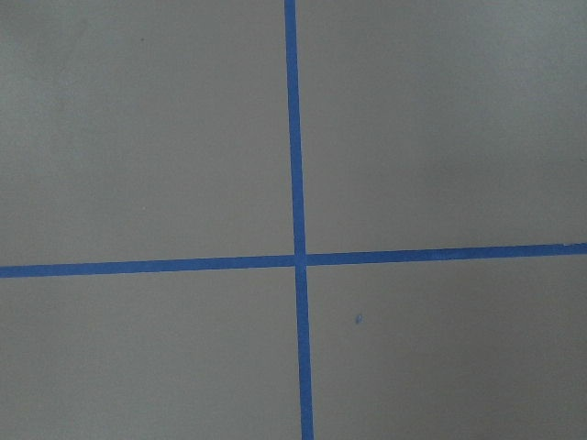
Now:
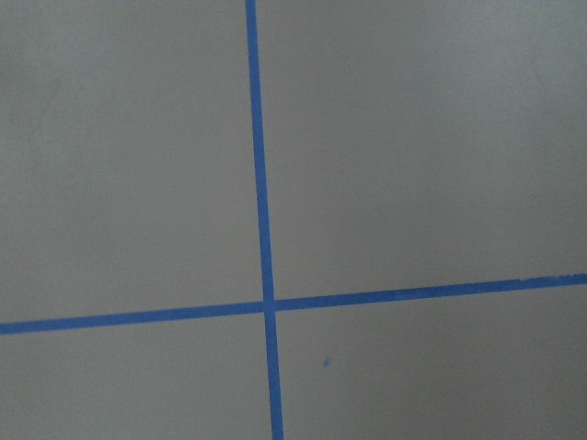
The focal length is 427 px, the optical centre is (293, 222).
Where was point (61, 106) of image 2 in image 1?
[89, 47]
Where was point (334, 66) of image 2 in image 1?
[375, 13]
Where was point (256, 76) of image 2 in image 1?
[293, 21]
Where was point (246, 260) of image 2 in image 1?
[277, 213]
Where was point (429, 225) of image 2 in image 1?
[470, 183]
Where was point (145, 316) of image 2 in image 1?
[171, 266]
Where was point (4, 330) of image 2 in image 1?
[25, 275]
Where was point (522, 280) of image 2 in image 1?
[565, 243]
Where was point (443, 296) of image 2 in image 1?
[482, 257]
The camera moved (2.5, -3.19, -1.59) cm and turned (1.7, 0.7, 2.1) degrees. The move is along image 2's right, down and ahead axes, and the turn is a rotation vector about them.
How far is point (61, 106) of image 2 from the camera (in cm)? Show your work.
In image 1: (89, 47)
Lens distortion: small
Without the rotation = (89, 47) rotated by (-1.7, -0.7, -2.1) degrees = (79, 68)
Disparity in y = 68 - 106 = -38 px
Pixels from centre = 68 - 222 = -154 px
Depth = (focal length * move down - pixels from centre * move ahead) / disparity = (427 * (-3.19) - (-154) * (-1.59)) / (-38) = (-1362.13 - 244.86) / (-38) = -1606.99 / (-38) = 42.3 cm
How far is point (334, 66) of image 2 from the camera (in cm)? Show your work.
In image 1: (375, 13)
Lens distortion: small
Without the rotation = (375, 13) rotated by (-1.7, -0.7, -2.1) degrees = (361, 26)
Disparity in y = 26 - 66 = -40 px
Pixels from centre = 26 - 222 = -196 px
Depth = (focal length * move down - pixels from centre * move ahead) / disparity = (427 * (-3.19) - (-196) * (-1.59)) / (-40) = (-1362.13 - 311.64) / (-40) = -1673.77 / (-40) = 41.8 cm
